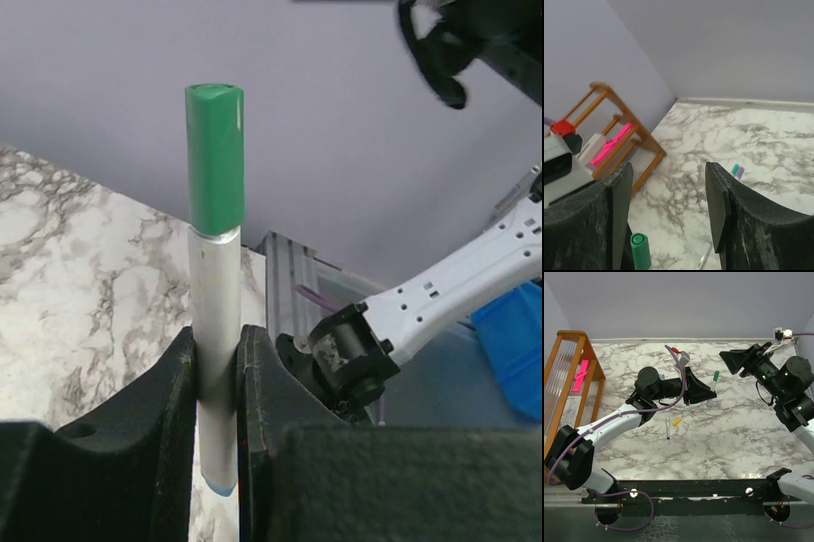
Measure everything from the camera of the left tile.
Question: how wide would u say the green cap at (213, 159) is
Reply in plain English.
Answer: 1.2 centimeters

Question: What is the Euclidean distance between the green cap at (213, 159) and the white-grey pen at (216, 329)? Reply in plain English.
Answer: The distance is about 4.3 centimeters.

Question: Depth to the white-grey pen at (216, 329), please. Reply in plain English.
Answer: Depth: 12.3 centimeters.

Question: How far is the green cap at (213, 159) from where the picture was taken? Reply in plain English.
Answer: Around 10.4 centimeters.

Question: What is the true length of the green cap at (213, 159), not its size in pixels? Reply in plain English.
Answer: It comes to about 3.2 centimeters.

